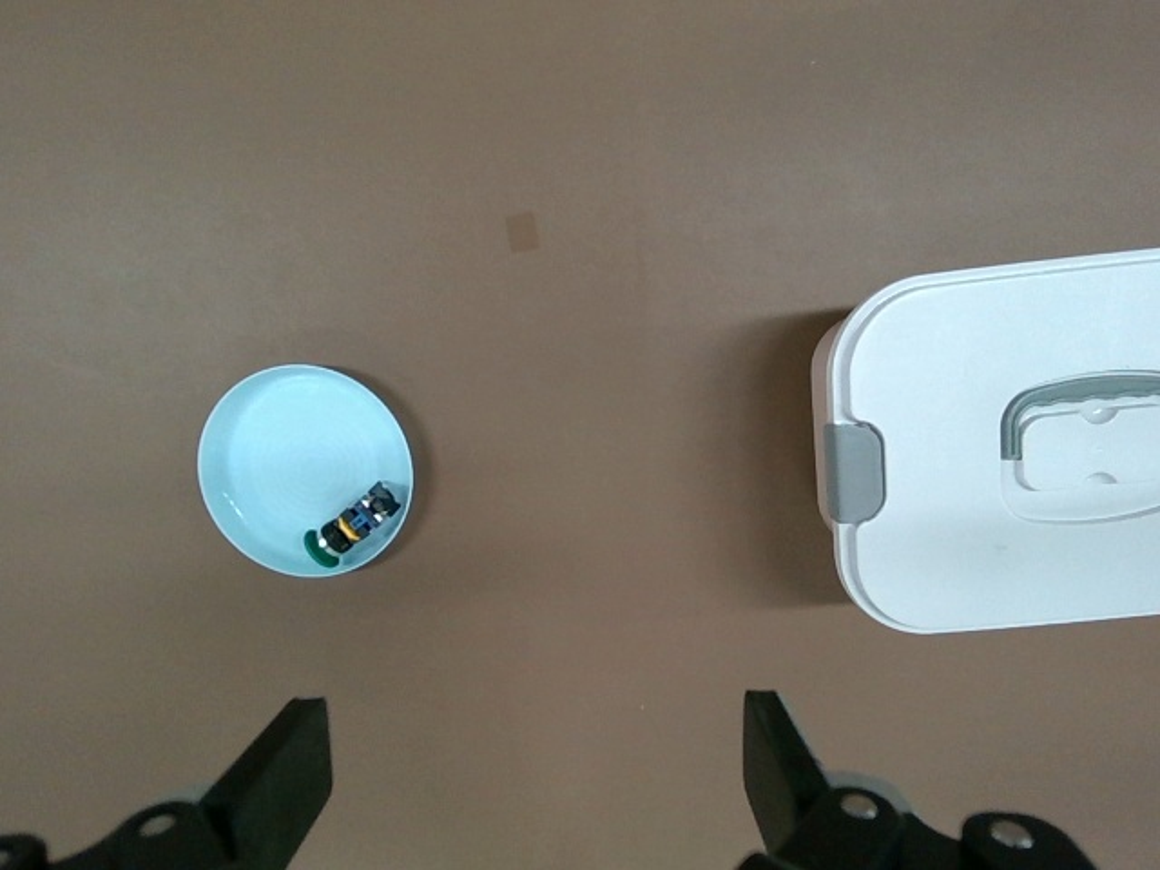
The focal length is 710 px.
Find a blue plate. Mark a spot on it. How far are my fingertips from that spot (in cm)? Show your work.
Where the fingertips would meet: pixel (541, 708), depth ≈ 16.4 cm
Blue plate: pixel (272, 446), depth ≈ 60.5 cm
Forward = object depth − fingertip depth = 60.5 − 16.4 = 44.1 cm
Right of the fingertips ≈ -26.0 cm
Down from the fingertips ≈ -5.9 cm
Distance = √(forward² + right² + down²) = √(44.1² + (-26.0)² + (-5.9)²) = 51.5 cm
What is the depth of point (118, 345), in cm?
59.8
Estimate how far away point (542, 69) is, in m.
0.554
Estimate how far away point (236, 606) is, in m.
0.635
